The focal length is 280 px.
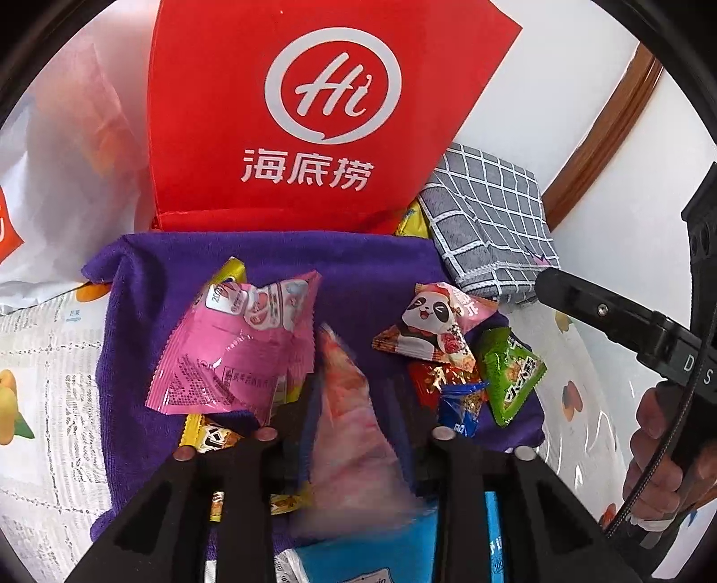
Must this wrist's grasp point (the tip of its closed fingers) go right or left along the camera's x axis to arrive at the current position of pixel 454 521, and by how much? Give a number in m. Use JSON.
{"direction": "right", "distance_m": 0.022}

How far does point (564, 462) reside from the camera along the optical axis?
22.1 centimetres

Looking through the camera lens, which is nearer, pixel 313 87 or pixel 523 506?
pixel 523 506

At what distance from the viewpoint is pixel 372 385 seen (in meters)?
0.197

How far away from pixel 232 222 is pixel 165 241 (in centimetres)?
5.5

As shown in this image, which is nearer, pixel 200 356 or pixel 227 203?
pixel 200 356

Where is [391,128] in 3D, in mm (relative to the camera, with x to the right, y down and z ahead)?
(27, -128, 161)

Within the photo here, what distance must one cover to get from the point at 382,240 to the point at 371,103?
12.6 centimetres

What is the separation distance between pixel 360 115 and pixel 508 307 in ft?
0.961

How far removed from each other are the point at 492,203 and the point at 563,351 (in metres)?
0.253

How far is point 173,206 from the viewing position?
0.521 feet

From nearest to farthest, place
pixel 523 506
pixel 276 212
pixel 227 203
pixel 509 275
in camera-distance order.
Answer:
pixel 523 506 < pixel 227 203 < pixel 276 212 < pixel 509 275

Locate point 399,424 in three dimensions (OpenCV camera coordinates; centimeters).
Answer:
(1.5, 3.7, 8.4)

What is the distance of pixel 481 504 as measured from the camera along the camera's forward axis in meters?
0.047

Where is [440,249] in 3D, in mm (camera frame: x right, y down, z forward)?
(86, -62, 261)

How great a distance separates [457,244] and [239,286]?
209 mm

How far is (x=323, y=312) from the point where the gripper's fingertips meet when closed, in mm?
97

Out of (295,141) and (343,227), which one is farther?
(343,227)

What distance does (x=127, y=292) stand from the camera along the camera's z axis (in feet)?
0.450

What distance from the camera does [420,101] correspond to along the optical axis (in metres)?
0.144

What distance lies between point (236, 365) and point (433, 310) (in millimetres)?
139

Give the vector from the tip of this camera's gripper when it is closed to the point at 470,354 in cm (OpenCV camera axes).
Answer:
(8.3, -0.4, 5.1)

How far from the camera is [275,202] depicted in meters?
0.192

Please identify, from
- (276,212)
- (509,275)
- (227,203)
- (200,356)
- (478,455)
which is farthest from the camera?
(509,275)

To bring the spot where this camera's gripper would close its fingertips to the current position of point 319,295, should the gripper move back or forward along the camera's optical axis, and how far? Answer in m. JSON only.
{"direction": "forward", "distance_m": 0.095}

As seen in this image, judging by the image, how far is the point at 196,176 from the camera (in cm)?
14.6

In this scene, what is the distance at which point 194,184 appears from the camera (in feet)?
0.496
